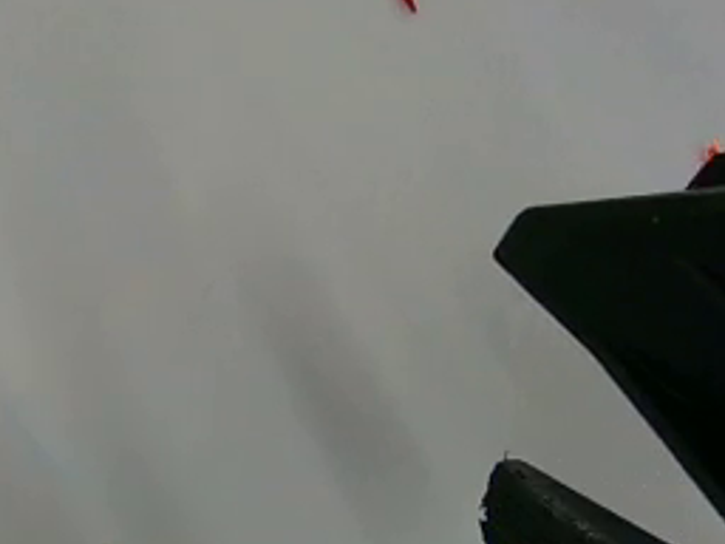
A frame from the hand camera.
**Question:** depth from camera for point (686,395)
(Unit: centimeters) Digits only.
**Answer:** 20.2

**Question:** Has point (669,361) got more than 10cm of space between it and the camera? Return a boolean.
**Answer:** True

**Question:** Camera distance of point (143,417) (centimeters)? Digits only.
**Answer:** 35.5

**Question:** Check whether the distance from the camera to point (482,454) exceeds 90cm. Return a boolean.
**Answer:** False

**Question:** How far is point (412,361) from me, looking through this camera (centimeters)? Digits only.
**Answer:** 41.9

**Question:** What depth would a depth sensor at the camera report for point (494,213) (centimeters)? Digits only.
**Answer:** 47.6

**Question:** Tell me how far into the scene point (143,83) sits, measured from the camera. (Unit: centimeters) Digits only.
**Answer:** 41.9

